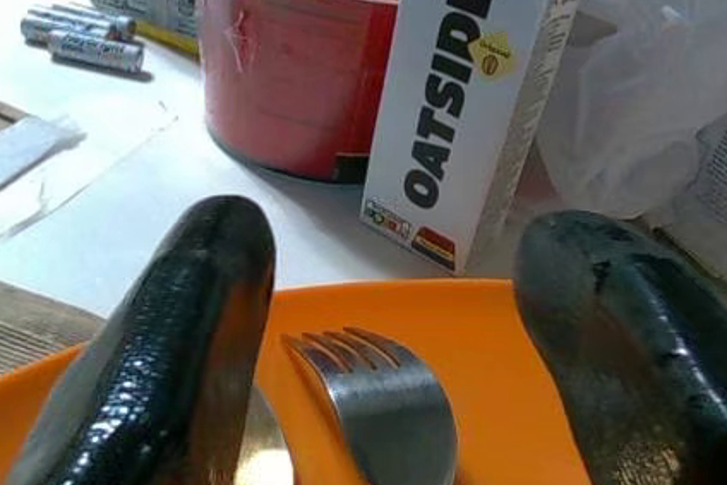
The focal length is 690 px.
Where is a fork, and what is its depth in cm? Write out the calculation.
Pixel: (388, 425)
Endpoints: (364, 479), (457, 428)
Apparent size = √((457 − 364)² + (479 − 428)²) = 106 px
Real size ≈ 2.3 cm
Distance from the camera = focal length × real size / apparent size = 690 × 2.3 / 106 = 15.0 cm
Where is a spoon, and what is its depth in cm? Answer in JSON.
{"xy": [252, 477], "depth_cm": 13.9}
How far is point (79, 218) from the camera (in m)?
0.229
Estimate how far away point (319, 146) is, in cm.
26.6
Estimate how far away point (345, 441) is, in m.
0.148
